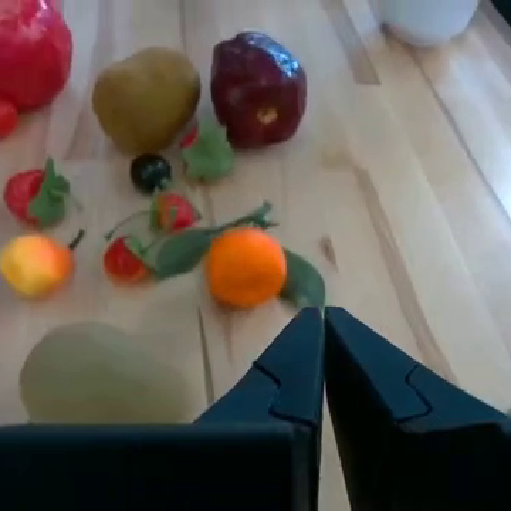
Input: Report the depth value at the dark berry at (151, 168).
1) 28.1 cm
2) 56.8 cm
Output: 1
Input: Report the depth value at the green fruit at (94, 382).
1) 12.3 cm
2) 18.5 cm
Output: 2
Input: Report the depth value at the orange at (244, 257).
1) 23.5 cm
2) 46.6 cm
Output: 1
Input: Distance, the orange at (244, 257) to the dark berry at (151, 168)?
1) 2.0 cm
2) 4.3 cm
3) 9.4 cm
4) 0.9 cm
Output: 3
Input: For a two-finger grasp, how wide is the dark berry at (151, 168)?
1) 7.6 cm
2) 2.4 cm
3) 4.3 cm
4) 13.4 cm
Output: 2
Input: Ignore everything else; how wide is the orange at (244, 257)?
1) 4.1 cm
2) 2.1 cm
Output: 1
